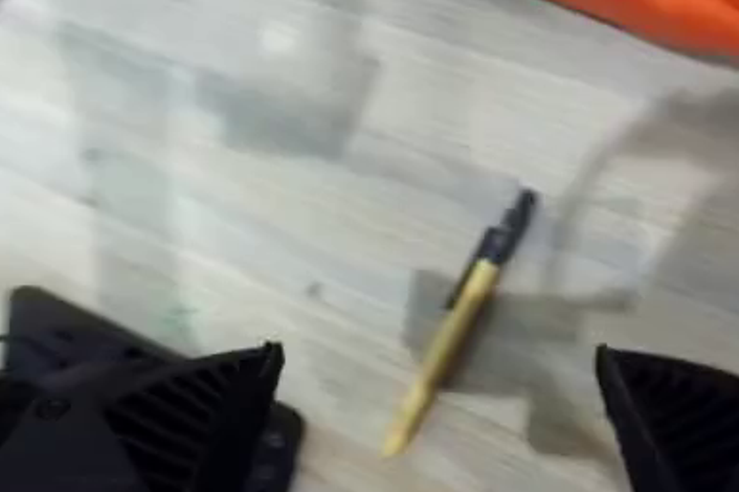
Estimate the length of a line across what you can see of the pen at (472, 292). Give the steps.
Physical span: about 14.7 cm
Endpoints: (385, 456), (527, 189)
Span in pixels = sqrt((527 - 385)^2 + (456 - 189)^2) = 302 px
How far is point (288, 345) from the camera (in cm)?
36.1
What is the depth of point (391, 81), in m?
0.317
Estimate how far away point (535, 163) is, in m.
0.301
